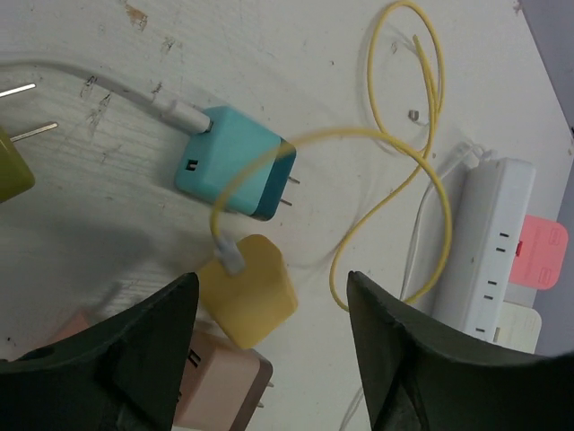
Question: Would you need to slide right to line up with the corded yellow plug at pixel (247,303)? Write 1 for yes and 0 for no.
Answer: 0

